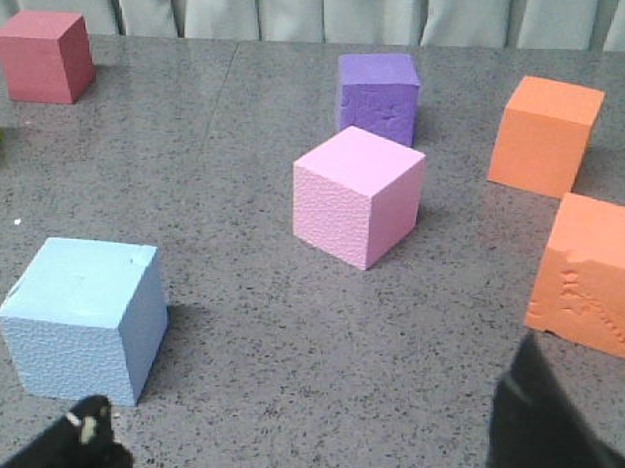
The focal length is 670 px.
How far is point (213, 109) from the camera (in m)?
0.602
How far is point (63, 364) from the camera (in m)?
0.334
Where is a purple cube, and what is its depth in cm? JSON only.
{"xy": [378, 84], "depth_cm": 51.0}
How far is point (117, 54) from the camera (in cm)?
68.9
